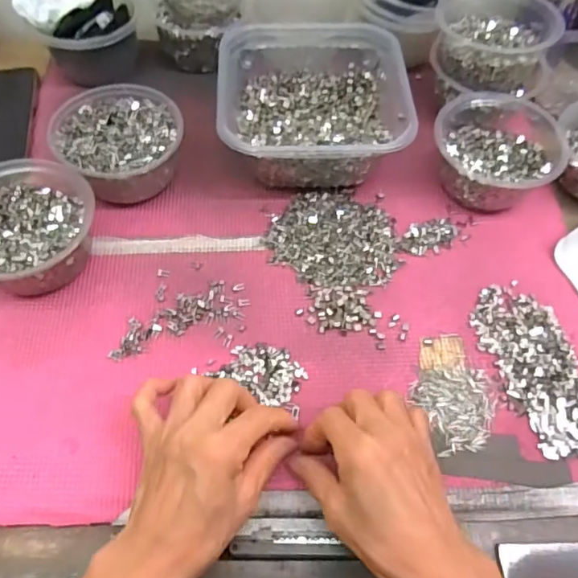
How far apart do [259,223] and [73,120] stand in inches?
7.54

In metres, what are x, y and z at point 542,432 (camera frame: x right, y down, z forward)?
(0.188, 0.106, 0.394)

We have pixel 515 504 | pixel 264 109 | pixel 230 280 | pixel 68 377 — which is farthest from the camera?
pixel 264 109

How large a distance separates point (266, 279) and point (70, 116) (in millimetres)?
235

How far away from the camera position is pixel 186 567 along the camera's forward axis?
29.9cm

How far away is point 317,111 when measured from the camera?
0.543 metres

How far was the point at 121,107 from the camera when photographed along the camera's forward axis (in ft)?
1.631

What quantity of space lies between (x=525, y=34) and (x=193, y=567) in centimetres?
55.2

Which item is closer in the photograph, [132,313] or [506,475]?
[506,475]

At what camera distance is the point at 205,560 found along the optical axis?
306mm

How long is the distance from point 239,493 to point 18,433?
0.581 feet

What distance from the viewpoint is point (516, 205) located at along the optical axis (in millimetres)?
505

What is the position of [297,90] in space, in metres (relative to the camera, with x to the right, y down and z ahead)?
(0.008, -0.205, 0.551)

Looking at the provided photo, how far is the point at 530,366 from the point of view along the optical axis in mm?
417

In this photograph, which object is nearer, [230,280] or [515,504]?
[515,504]

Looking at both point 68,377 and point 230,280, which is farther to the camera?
point 230,280

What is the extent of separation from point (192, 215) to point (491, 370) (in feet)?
0.972

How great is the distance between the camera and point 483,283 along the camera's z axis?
464 millimetres

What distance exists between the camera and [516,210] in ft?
1.646

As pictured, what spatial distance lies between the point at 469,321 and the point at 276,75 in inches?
12.40

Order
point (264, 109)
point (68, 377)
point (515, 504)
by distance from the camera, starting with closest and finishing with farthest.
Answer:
point (515, 504) < point (68, 377) < point (264, 109)

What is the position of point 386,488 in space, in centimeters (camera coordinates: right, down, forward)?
(5.5, 11.3, 30.0)

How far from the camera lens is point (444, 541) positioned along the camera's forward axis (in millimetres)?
292
